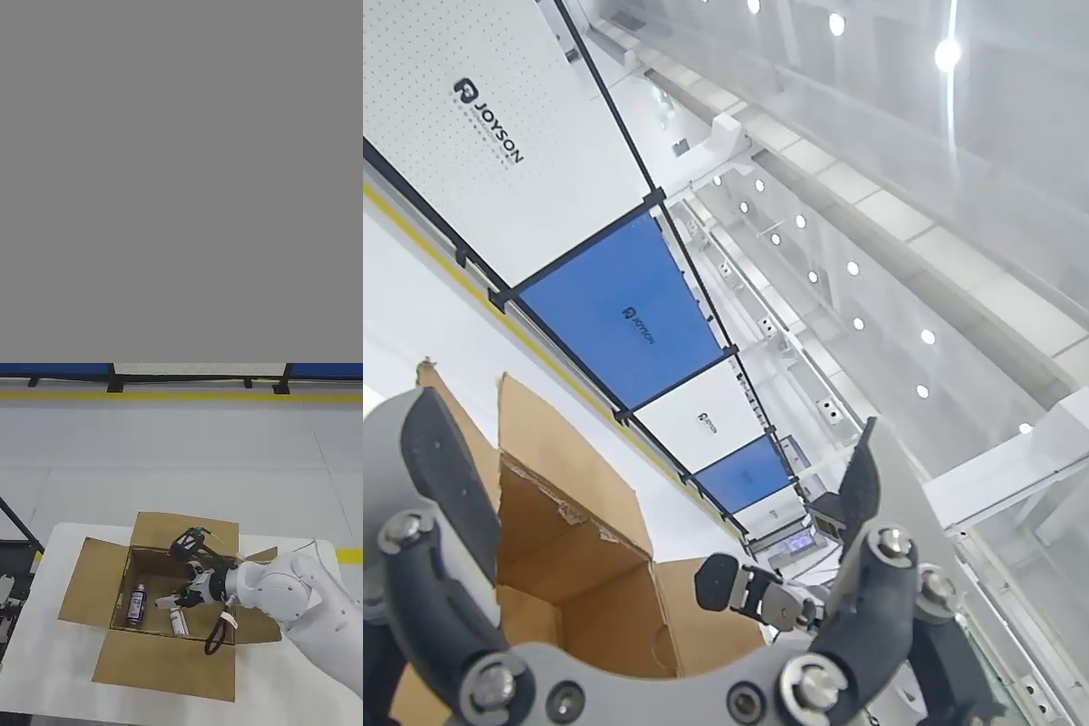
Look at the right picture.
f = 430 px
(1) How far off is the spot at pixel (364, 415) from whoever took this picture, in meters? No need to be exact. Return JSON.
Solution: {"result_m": 0.41}
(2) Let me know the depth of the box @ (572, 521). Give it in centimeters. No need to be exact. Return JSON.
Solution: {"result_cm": 46}
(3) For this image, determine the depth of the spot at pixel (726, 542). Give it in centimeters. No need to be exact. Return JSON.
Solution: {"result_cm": 489}
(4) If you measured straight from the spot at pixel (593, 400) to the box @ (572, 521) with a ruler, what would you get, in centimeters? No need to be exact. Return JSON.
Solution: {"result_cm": 278}
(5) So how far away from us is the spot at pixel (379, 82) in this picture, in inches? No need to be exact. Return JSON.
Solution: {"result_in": 62}
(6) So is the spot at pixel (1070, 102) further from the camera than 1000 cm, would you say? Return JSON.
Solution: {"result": false}
